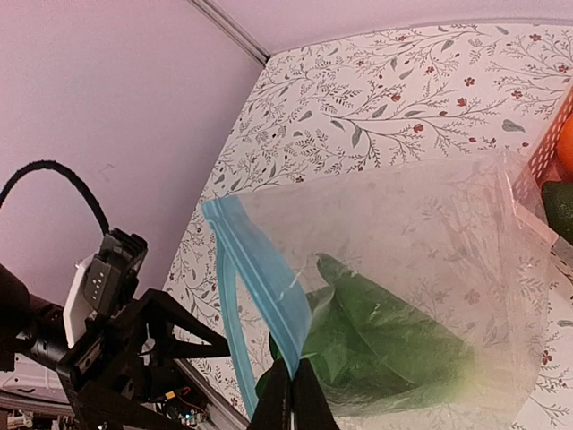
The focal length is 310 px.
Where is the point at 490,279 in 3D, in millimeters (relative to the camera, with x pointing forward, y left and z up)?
(264, -210, -69)

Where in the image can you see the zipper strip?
(264,269)

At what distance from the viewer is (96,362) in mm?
169

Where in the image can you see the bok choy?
(385, 331)

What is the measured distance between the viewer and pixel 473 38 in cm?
36.7

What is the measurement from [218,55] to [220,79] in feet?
0.203

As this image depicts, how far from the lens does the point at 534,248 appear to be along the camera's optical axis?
0.243 metres

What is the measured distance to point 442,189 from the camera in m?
0.334

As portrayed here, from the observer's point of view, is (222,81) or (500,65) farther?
(222,81)

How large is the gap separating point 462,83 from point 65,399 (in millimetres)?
1017

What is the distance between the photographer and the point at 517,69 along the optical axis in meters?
0.308

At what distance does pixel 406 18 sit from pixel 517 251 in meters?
0.451

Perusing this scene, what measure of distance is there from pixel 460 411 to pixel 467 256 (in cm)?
16.5

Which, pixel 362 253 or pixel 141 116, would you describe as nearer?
pixel 362 253

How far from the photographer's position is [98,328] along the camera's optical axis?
0.609 ft

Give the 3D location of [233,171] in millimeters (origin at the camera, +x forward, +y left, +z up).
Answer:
(612, 111, 85)

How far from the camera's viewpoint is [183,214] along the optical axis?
686 millimetres

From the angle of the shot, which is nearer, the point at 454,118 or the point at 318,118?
the point at 454,118

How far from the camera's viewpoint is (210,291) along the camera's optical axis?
0.521m
